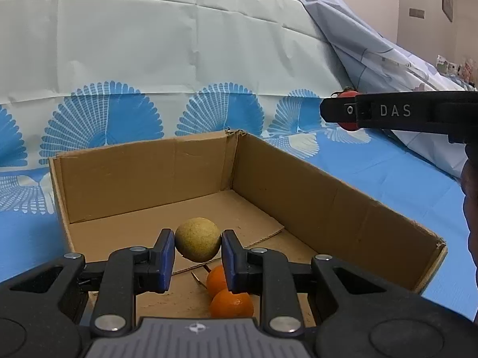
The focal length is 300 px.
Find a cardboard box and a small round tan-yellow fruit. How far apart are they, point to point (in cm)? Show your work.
Cardboard box: at (117, 194), depth ≈ 40.0 cm
Small round tan-yellow fruit: at (197, 237), depth ≈ 13.9 cm
Difference across the image ≈ 11.2 cm
Depth difference = 40.0 - 13.9 = 26.1 cm
Total distance = √(difference across the image² + depth difference²) = √(11.2² + 26.1²) = 28.4 cm
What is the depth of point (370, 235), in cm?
28.7
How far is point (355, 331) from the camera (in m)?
0.052
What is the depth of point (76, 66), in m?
0.538
